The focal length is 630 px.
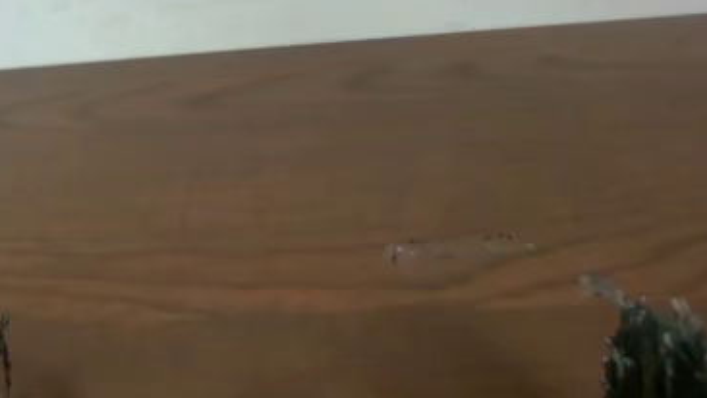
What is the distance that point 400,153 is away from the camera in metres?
0.446

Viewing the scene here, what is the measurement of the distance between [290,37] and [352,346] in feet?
1.224

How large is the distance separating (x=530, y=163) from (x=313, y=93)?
18.9 centimetres

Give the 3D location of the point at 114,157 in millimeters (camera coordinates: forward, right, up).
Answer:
(462, -182, 31)

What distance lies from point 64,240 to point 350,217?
0.598ft

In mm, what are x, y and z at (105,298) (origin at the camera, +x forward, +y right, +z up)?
(344, -139, -56)

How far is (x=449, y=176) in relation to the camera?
42.2cm

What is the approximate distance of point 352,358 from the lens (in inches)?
12.15

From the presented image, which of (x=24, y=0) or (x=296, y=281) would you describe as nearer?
(x=296, y=281)

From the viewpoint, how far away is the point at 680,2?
60.2 cm

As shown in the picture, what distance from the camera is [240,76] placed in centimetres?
56.2

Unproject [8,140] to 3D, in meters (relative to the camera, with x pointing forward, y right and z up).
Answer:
(0.489, -0.286, 0.048)

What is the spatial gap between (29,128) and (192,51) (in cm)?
17.6

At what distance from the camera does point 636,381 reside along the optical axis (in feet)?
0.296

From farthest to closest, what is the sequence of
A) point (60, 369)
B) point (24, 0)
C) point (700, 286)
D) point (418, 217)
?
point (24, 0) > point (418, 217) > point (700, 286) > point (60, 369)

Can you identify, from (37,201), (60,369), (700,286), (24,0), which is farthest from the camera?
(24,0)

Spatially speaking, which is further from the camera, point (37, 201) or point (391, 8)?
point (391, 8)

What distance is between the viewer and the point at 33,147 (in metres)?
0.478

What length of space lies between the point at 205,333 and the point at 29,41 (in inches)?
16.98

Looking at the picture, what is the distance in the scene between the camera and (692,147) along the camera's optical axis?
0.436 m

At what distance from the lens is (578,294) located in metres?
0.336

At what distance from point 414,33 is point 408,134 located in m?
0.180

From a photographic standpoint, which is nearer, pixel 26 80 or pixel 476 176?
pixel 476 176
